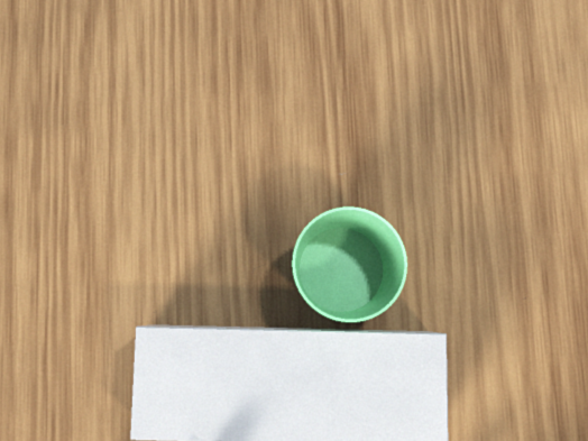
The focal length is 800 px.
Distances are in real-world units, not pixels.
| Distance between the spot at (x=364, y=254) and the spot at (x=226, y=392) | 14 centimeters |
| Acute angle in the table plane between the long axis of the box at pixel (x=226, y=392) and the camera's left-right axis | 1 degree |
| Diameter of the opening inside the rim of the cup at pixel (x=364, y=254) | 7 centimeters |
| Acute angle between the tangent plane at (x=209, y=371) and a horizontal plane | 0 degrees |
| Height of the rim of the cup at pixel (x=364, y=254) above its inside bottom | 7 centimeters |
